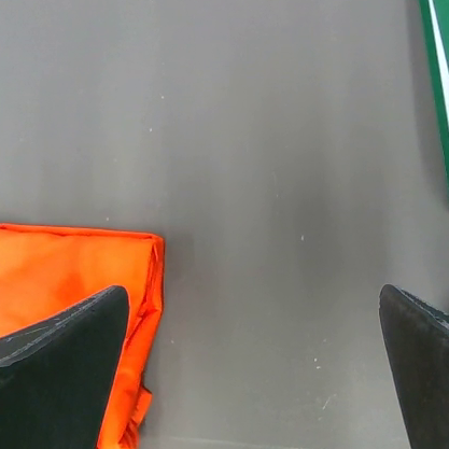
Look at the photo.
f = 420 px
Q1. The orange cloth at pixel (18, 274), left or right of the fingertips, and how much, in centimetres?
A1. Left by 19.0 centimetres.

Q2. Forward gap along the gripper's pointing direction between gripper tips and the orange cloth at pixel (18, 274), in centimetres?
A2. 11.1 centimetres.

